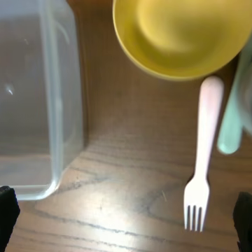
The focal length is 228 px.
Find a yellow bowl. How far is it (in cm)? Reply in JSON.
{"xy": [185, 35], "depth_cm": 23.0}
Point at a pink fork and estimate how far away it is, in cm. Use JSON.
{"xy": [202, 154], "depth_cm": 23.4}
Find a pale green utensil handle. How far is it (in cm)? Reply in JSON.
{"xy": [233, 126], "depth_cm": 22.5}
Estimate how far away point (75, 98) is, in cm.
25.4
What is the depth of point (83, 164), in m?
0.26
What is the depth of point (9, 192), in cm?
9.0
